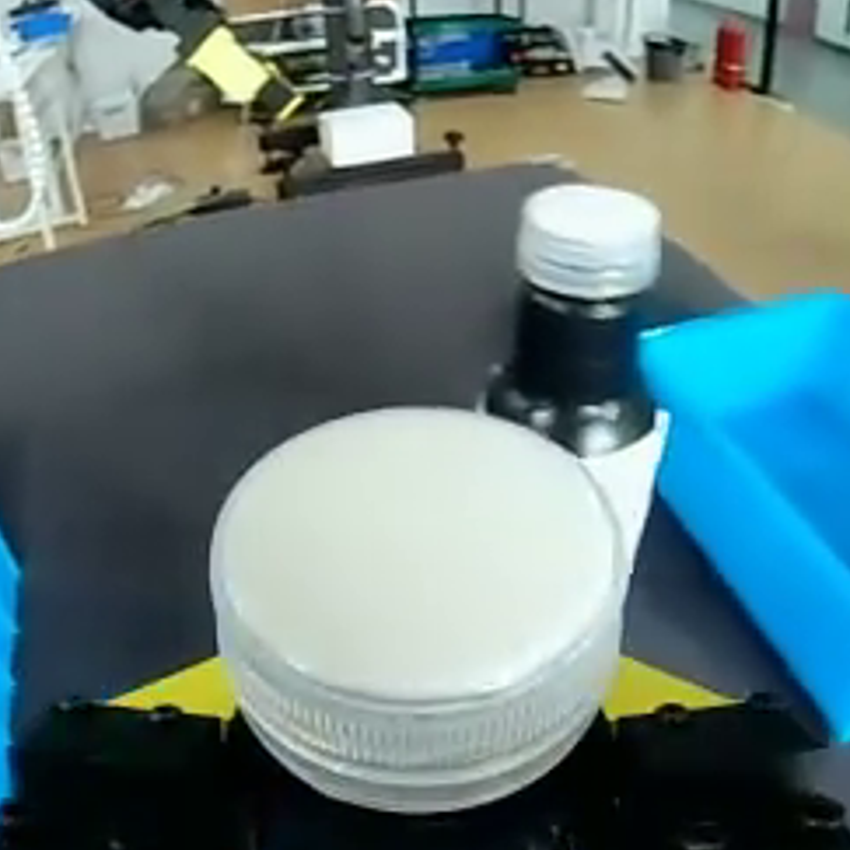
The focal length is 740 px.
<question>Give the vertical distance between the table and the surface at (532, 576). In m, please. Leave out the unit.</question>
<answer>0.220</answer>
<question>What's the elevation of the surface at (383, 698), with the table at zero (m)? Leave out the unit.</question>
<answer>0.218</answer>
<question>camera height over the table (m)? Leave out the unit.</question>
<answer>0.278</answer>
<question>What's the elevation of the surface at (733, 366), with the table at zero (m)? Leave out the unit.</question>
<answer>0.044</answer>
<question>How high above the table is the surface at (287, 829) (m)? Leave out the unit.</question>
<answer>0.184</answer>
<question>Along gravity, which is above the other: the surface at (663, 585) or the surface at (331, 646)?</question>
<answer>surface at (331, 646)</answer>
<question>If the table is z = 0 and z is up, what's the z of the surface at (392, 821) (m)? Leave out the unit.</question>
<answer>0.192</answer>
